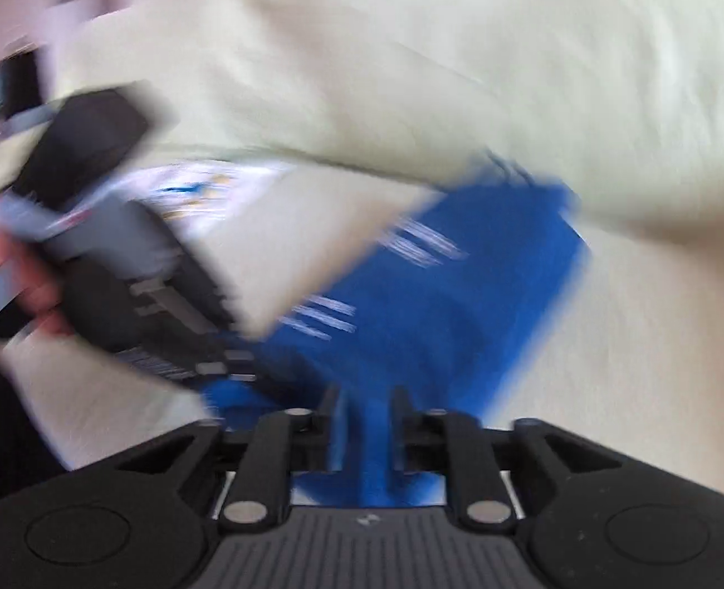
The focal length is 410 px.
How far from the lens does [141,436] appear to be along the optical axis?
23.1 centimetres

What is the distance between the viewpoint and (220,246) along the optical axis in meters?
0.42

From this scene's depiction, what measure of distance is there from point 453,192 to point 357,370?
0.25 meters

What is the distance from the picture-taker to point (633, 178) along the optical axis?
0.45m

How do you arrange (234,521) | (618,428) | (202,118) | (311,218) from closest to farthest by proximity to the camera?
(234,521), (618,428), (311,218), (202,118)

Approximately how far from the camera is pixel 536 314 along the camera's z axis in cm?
25.9

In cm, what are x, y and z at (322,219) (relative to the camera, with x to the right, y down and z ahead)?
(-4.7, -8.8, 47.8)

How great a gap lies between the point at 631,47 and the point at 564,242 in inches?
12.84

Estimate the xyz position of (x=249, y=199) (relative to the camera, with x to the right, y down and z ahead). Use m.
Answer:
(-0.152, -0.128, 0.533)

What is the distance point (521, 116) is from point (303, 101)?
0.37 meters

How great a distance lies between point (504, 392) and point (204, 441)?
8.80 inches

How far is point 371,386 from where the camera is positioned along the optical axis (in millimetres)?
221

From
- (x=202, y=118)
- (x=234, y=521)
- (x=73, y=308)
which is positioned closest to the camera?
(x=234, y=521)

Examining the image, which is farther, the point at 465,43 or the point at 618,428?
the point at 465,43

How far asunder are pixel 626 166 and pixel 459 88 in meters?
0.25

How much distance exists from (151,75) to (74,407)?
88.4 cm

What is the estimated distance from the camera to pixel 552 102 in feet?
1.51

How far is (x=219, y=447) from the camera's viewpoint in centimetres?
8.1

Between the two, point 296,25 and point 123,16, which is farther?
point 123,16

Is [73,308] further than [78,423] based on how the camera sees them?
No

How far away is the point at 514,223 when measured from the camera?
0.33 m

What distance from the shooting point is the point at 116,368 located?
11.02 inches

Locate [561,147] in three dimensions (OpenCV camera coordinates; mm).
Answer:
(266, -197, 481)
